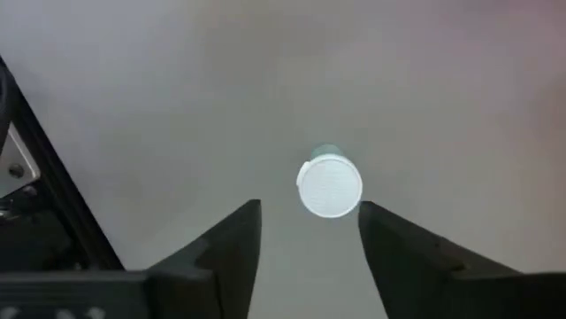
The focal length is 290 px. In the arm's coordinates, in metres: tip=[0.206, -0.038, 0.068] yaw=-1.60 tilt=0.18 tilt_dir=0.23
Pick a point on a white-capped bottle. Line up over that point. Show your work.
White-capped bottle: at (329, 185)
Spot straight below the gripper: (310, 198)
Gap right in the picture ≈ 0.008 m
Gap up in the picture ≈ 0.005 m
Picture right, in the arm's axes = (cos(yaw), sin(yaw)) = (cos(-1.60), sin(-1.60)) = (-0.029, -1.000)
Picture up, in the arm's axes = (-sin(yaw), cos(yaw)) = (1.000, -0.029)
Move = gap right × picture right + gap up × picture up = 0.008 × (-0.029, -1.000) + 0.005 × (1.000, -0.029) = (0.005, -0.008) m
Goal = tip + move = (0.206, -0.038) + (0.005, -0.008) = (0.211, -0.046) m
Distance to move = √(0.005² + (-0.008)²) = 0.009 m
Lined up to begin with (within 0.02 m)? 0.009 < 0.02, so yes
